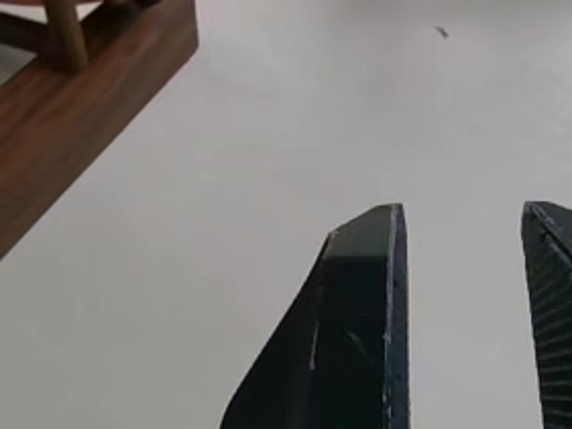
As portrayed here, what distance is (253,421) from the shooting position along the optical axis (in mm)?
69

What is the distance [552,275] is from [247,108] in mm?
164

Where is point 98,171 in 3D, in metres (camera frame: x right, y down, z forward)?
(-0.049, -0.012, 0.219)

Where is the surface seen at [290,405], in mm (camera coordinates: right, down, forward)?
(1, 16, 68)

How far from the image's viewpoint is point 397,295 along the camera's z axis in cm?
7.7

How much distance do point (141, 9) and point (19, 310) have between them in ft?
0.311

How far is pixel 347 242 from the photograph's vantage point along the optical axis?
0.085 meters

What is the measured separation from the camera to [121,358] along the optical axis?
180mm

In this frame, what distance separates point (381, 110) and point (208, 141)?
5.1 centimetres

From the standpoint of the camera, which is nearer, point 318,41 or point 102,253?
point 102,253

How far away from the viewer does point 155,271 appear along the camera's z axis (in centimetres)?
19.6

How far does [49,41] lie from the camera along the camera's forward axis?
213mm

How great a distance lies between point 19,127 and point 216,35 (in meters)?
0.082

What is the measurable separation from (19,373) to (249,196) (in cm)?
6.9

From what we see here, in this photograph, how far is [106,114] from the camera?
221 millimetres

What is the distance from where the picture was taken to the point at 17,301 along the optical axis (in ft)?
0.624

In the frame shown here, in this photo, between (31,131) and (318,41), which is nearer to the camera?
(31,131)

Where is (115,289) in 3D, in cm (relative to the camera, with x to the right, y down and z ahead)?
(-3.9, 1.7, 19.2)

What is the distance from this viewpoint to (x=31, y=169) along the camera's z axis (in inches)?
7.77
